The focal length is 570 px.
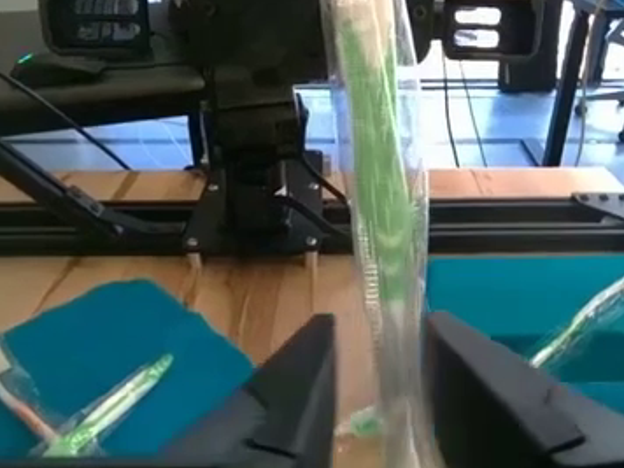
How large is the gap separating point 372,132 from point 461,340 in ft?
0.14

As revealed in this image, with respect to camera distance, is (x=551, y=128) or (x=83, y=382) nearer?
(x=83, y=382)

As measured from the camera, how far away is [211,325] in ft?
1.49

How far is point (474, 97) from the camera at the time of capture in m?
3.45

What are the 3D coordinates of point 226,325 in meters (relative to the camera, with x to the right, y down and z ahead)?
(-0.067, 0.072, 0.453)

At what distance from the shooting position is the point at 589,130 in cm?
305.5

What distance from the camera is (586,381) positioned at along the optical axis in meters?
0.39

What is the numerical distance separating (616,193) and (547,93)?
3.12 metres

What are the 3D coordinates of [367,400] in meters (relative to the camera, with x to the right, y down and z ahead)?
(0.038, 0.113, 0.385)

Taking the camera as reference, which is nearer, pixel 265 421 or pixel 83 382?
pixel 265 421

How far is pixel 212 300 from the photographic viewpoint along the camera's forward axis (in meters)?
0.48

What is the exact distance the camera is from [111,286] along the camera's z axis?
498 mm

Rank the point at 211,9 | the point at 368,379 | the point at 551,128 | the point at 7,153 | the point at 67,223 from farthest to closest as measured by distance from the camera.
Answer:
the point at 551,128, the point at 67,223, the point at 7,153, the point at 368,379, the point at 211,9

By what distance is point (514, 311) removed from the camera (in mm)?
424

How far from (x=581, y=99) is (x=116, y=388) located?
3.44m

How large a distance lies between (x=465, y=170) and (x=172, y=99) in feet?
1.34

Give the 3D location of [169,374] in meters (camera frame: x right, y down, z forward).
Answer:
(-0.101, 0.099, 0.406)

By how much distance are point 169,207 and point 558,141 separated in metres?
2.35

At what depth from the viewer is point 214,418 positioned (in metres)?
0.07

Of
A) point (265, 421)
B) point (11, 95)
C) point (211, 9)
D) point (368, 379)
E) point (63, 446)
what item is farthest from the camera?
point (11, 95)

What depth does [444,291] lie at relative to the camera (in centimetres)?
41.4

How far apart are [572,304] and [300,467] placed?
41.4cm

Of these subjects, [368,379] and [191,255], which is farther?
[191,255]
